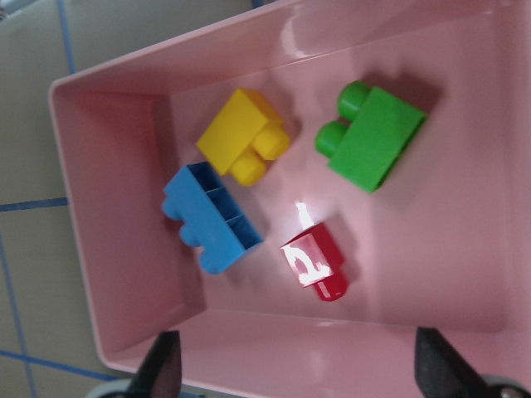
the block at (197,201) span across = 0.060 m.
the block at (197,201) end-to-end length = 0.094 m.
